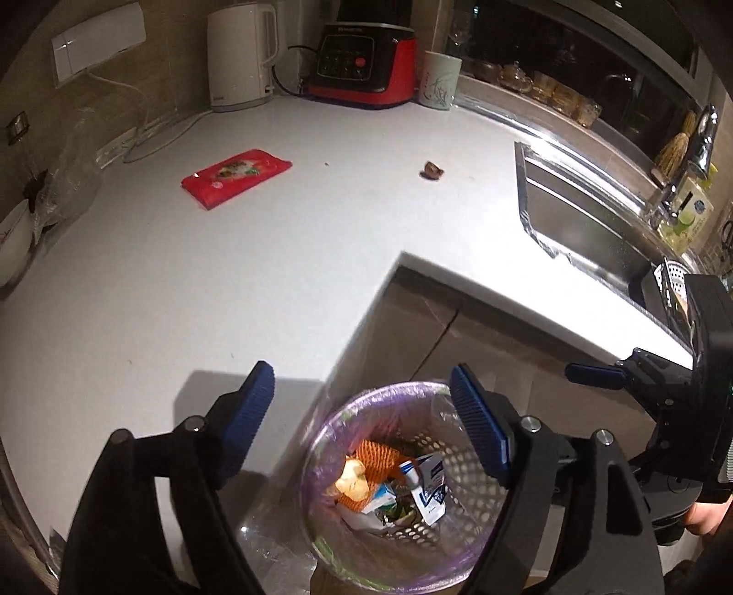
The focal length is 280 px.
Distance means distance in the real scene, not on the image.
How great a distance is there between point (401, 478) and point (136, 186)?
58.4 cm

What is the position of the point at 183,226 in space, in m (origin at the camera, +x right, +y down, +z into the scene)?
(-0.178, -0.071, 0.235)

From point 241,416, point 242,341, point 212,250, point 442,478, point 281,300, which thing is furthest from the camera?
point 442,478

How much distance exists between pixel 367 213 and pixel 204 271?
15.5cm

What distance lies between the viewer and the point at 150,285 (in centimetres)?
19.1

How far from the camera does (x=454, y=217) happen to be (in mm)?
271

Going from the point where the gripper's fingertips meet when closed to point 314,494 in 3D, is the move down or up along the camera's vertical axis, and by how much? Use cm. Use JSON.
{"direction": "down", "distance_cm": 17.5}

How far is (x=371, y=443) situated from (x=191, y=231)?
422 mm

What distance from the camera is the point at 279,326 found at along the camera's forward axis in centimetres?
18.3

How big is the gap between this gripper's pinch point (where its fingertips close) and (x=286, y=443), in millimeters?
64

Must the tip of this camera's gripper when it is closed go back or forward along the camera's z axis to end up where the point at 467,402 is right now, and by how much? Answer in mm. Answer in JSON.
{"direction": "back", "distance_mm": 37}

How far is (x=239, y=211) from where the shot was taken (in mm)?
251

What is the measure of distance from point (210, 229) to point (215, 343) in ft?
0.40

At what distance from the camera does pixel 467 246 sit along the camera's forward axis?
0.25m

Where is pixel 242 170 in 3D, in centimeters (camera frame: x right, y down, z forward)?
(-14.2, -15.3, 29.3)

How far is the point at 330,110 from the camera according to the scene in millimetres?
456

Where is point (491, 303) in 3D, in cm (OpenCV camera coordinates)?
(11.3, 0.4, 22.8)

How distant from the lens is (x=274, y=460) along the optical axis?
13.3cm

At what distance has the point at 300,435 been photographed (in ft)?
0.50

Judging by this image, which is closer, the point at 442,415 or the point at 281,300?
the point at 281,300

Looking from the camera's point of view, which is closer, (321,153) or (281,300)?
(281,300)

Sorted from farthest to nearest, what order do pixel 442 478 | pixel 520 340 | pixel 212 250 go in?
pixel 442 478 > pixel 520 340 > pixel 212 250

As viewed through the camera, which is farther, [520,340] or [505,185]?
[505,185]

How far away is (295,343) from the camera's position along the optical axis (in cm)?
17.7

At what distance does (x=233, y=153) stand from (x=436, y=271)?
315 mm

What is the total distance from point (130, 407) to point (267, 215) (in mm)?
203

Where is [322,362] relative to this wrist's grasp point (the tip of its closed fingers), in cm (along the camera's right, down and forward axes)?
(-2.4, 0.5, 4.1)
